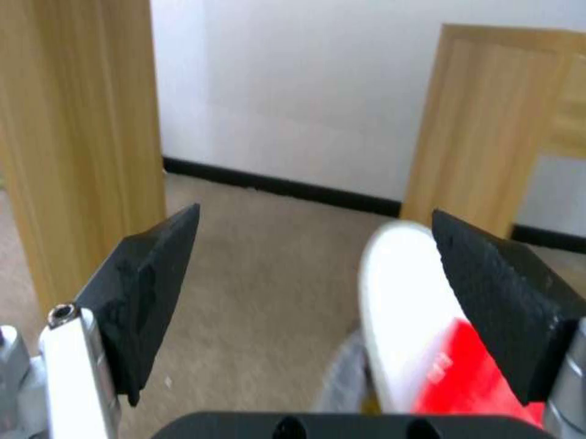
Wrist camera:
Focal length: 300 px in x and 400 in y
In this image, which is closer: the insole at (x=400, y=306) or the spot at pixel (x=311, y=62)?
In the depth comparison of the insole at (x=400, y=306) and the spot at pixel (x=311, y=62), the closer one is the insole at (x=400, y=306).
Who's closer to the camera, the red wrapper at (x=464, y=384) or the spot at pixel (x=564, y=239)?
Between the spot at pixel (x=564, y=239) and the red wrapper at (x=464, y=384), the nearer to the camera turns out to be the red wrapper at (x=464, y=384).
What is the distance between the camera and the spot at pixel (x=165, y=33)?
Relative to the camera, the spot at pixel (x=165, y=33) sits at a depth of 959 mm.
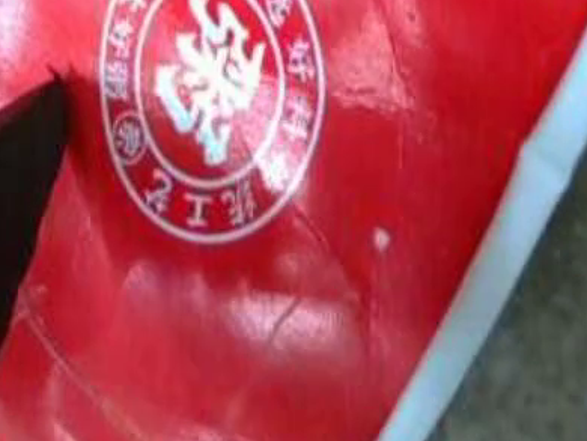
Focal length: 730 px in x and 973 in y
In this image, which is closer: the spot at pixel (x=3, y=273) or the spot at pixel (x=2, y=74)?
In the depth comparison of the spot at pixel (x=3, y=273) and the spot at pixel (x=2, y=74), the closer one is the spot at pixel (x=3, y=273).
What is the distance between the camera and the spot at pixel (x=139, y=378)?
Relative to the camera, the spot at pixel (x=139, y=378) sits at a depth of 127 mm.
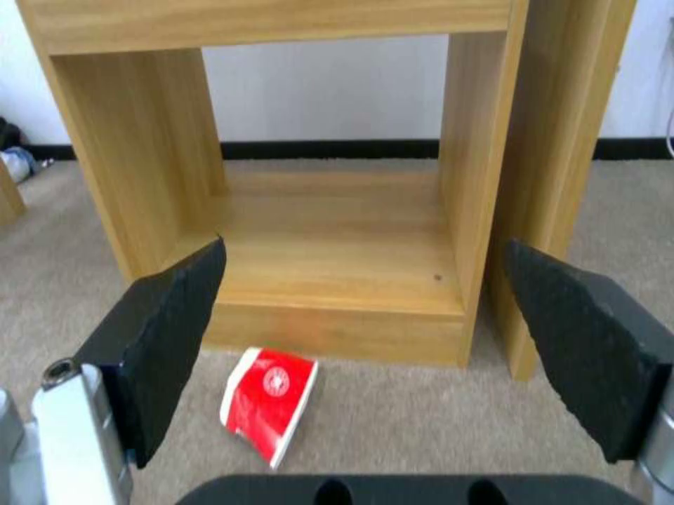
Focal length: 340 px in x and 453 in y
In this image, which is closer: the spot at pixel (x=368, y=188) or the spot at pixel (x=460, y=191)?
In the depth comparison of the spot at pixel (x=368, y=188) and the spot at pixel (x=460, y=191), the closer one is the spot at pixel (x=460, y=191).
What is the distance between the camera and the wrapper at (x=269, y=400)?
Relative to the camera, the wrapper at (x=269, y=400) sits at a depth of 507 mm.
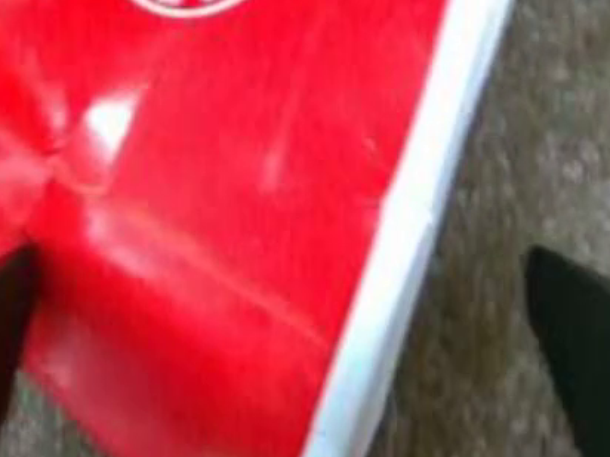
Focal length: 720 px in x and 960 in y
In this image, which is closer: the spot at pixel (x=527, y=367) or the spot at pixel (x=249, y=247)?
In the depth comparison of the spot at pixel (x=527, y=367) and the spot at pixel (x=249, y=247), the closer one is the spot at pixel (x=249, y=247).
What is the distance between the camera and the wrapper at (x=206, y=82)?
Relative to the camera, the wrapper at (x=206, y=82) sits at a depth of 118 mm.
